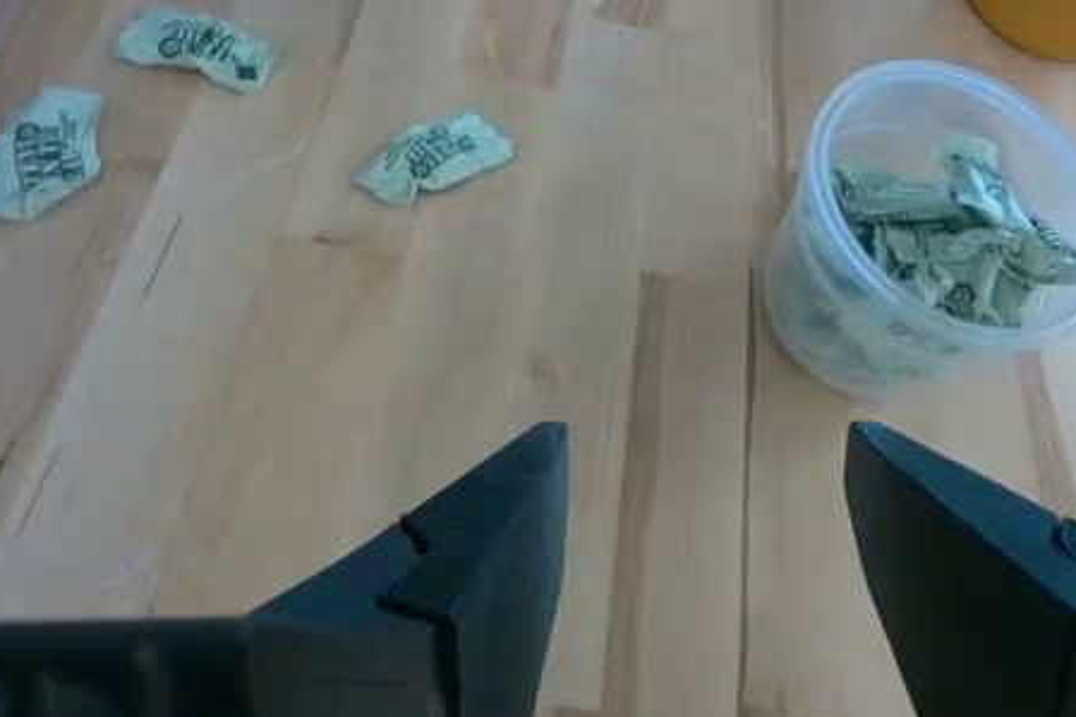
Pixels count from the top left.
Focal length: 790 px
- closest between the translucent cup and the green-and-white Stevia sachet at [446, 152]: the translucent cup
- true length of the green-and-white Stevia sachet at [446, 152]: 2.2 inches
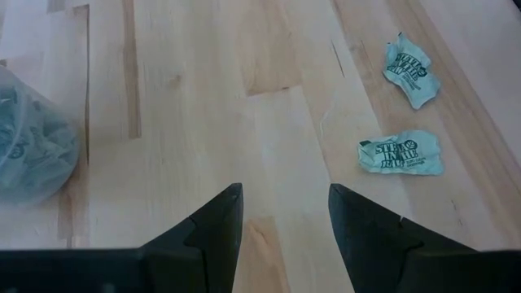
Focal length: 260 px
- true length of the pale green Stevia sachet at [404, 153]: 2.2 inches
